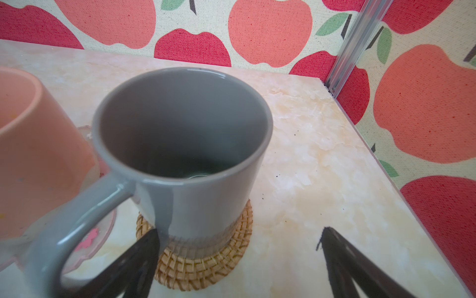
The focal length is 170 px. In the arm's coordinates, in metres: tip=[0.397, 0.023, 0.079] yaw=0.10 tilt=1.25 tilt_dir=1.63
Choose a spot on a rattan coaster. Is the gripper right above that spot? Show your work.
Rattan coaster: pixel (182, 273)
Going straight down, the gripper lands at: (228, 263)
Error right in the image: about -0.035 m
Error up in the image: about -0.007 m
Image right, in the arm's axes = (cos(yaw), sin(yaw)) = (cos(0.10), sin(0.10)) = (0.995, 0.100)
Image up, in the arm's axes = (-sin(yaw), cos(yaw)) = (-0.100, 0.995)
Move = error right * image right + error up * image up = -0.035 * (0.995, 0.100) + (-0.007) * (-0.100, 0.995) = (-0.034, -0.010) m
Target = tip + move = (0.397, 0.023) + (-0.034, -0.010) = (0.363, 0.013) m
Distance to move = sqrt((-0.034)^2 + (-0.010)^2) = 0.035 m
Lined up (within 0.02 m)? 0.035 >= 0.02, so no
